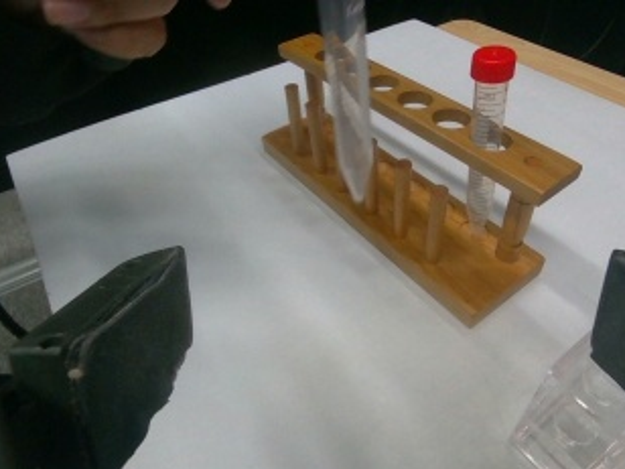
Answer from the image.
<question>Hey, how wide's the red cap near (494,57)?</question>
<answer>approximately 0.7 inches</answer>
